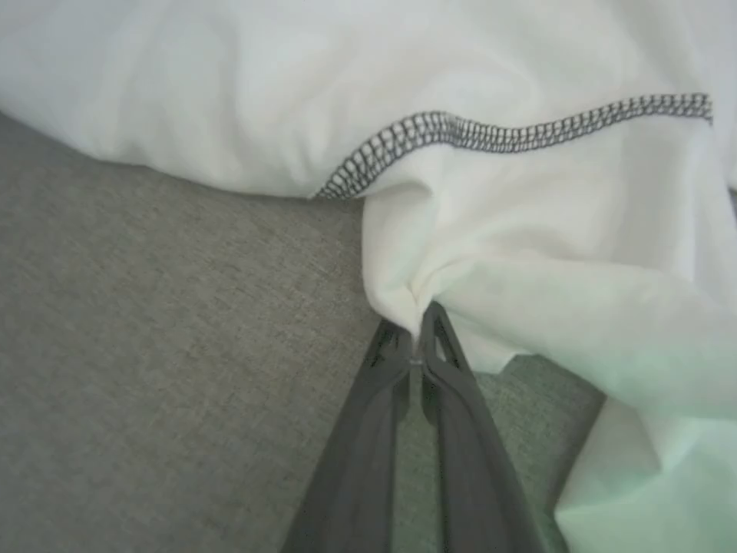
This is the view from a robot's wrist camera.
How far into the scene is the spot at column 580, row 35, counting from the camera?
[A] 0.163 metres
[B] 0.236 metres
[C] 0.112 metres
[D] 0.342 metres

[C]

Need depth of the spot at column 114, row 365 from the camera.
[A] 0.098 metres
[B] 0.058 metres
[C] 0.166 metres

[A]

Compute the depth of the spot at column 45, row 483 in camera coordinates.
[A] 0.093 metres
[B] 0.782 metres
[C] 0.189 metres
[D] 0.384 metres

[A]

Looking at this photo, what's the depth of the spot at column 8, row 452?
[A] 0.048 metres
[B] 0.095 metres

[B]

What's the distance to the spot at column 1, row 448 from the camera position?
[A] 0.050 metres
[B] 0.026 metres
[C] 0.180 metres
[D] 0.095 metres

[D]

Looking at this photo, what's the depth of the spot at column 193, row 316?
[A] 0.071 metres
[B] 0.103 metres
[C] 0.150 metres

[B]

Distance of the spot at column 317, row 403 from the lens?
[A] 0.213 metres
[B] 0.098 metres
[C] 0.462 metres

[B]

